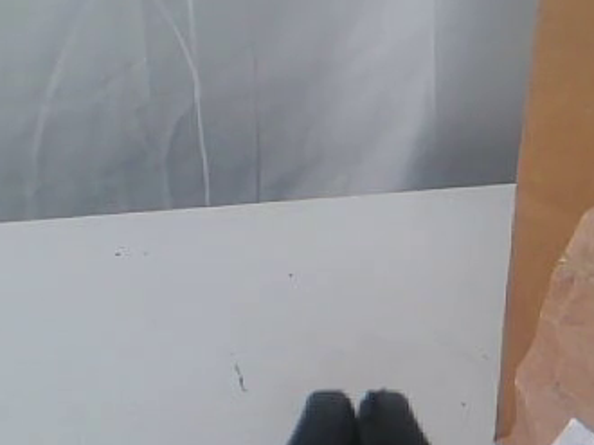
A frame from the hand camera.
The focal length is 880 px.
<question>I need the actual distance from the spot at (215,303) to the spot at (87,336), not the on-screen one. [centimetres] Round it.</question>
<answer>about 8 cm</answer>
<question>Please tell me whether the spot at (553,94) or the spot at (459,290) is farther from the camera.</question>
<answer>the spot at (459,290)</answer>
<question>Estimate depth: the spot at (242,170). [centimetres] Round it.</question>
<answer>about 84 cm</answer>
